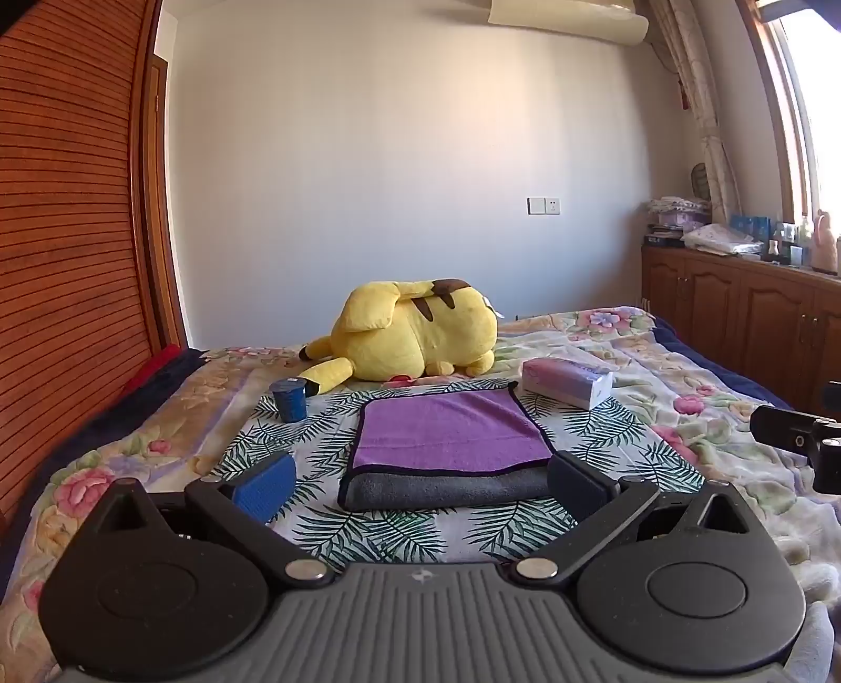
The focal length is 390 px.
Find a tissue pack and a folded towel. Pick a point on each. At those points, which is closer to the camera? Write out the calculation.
Tissue pack: at (568, 381), depth ≈ 65.9 cm
Folded towel: at (447, 436), depth ≈ 59.0 cm
Compare the depths: 59.0 < 65.9
Closer: folded towel
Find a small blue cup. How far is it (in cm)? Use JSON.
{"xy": [289, 400], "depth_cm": 65.9}
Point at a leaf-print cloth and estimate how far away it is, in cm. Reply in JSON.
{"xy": [326, 436], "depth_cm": 61.9}
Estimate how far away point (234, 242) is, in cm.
175.4
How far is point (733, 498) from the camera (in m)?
0.069
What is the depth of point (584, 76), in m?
1.559
